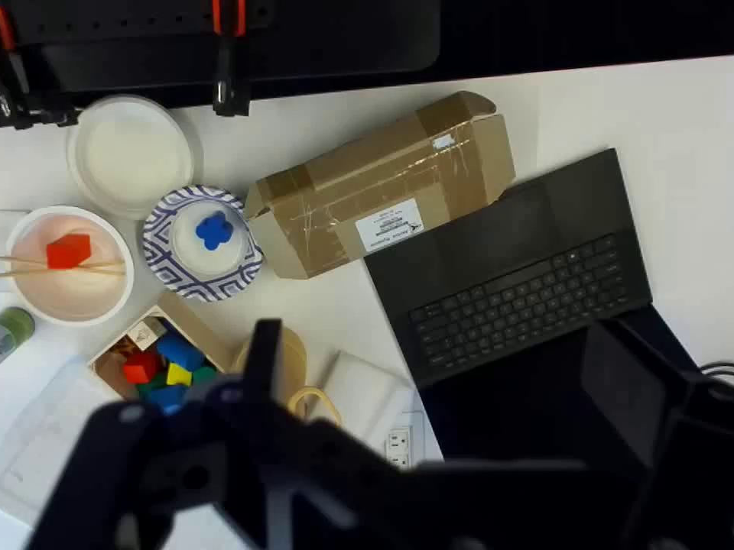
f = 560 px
(1) Would the spot at (x=293, y=131) be farther from the viewpoint than the spot at (x=699, y=264)?
Solution: no
(2) 200 cm — is the spot at (x=579, y=383) closer than that to the camera?
Solution: yes
(3) Find the difference in distance from the camera, the spot at (x=536, y=203) versus the spot at (x=21, y=65).
Solution: about 16.9 cm
(4) If I'm looking through this camera, how far away is the spot at (x=530, y=301)?
Solution: about 79.9 cm
(5) What depth would a depth sensor at the camera report for the spot at (x=508, y=204)?
Solution: about 75.2 cm
(6) How far off is the spot at (x=21, y=65) from the spot at (x=699, y=264)?
Solution: about 88.9 cm
